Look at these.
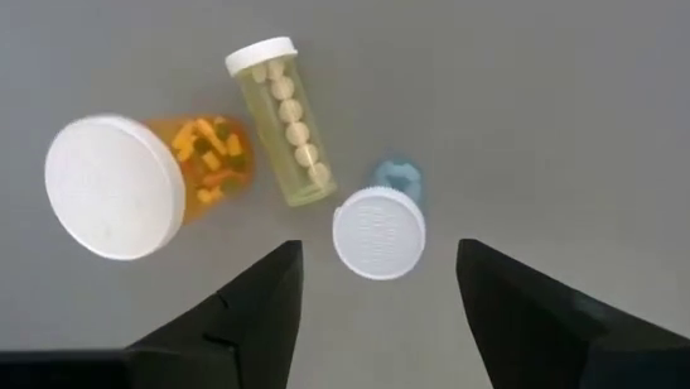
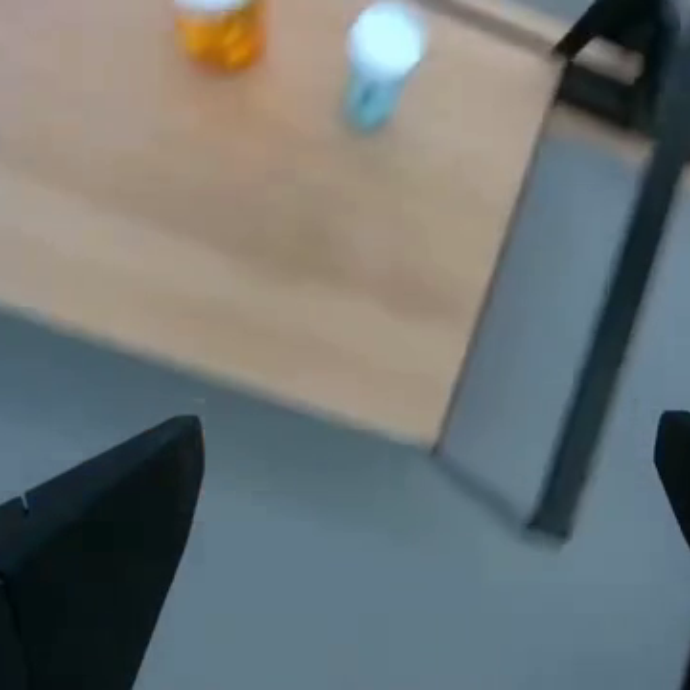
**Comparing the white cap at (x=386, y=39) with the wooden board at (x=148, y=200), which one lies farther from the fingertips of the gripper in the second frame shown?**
the wooden board

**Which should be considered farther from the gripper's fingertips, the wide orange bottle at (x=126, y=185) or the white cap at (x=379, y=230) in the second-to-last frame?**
the wide orange bottle

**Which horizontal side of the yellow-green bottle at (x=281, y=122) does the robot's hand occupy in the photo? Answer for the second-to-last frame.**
right

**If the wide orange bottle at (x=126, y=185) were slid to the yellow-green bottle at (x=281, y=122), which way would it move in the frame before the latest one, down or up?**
up

